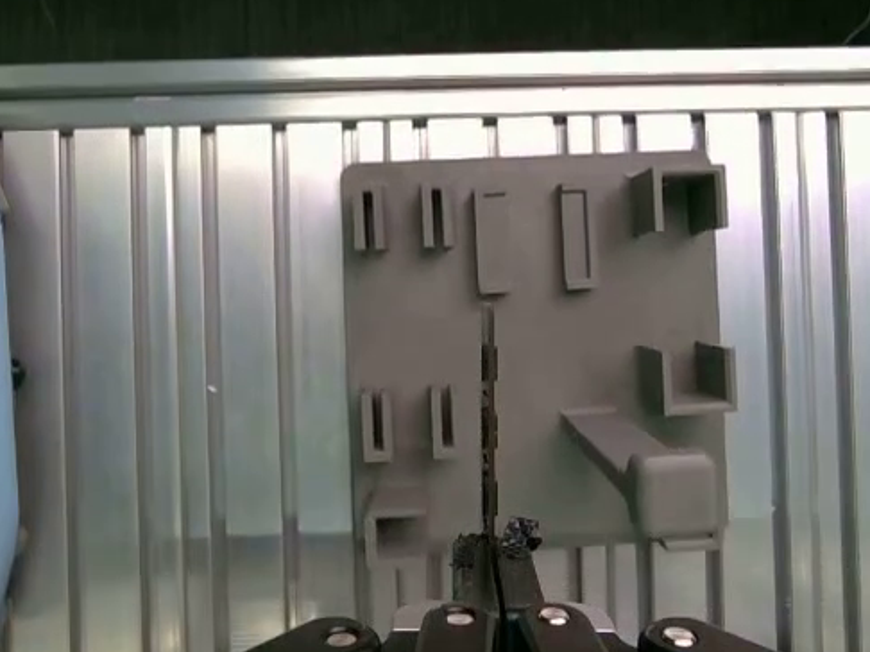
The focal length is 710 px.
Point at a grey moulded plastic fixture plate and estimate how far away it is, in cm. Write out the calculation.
Position in the image: (588, 249)
Edge pixels: (532, 160), (548, 541)
Size in pixels = √((548 − 532)² + (541 − 160)²) = 381 px
Actual size ≈ 21.1 cm
Depth = focal length × actual size ÷ size in pixels = 710 × 21.1 ÷ 381 = 39.3 cm
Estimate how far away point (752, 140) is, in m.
0.406
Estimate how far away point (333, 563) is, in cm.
39.3
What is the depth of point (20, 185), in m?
0.391
